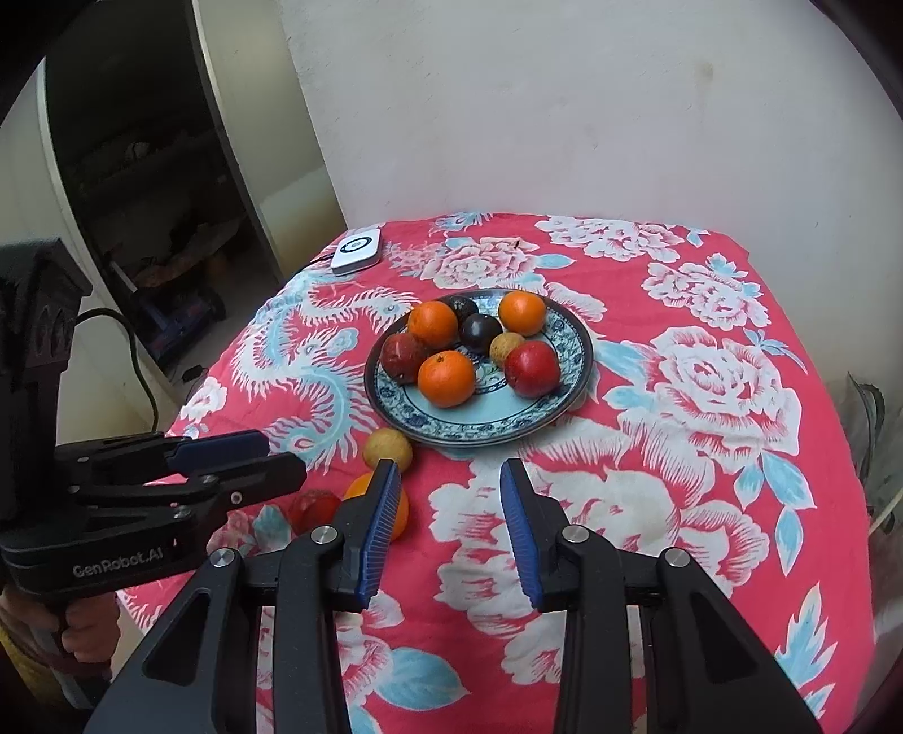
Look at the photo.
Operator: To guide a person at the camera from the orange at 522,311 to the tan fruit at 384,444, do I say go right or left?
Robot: left
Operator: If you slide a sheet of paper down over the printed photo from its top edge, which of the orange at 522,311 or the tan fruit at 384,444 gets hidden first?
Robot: the orange
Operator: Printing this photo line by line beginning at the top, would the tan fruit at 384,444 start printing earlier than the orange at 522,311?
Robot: no
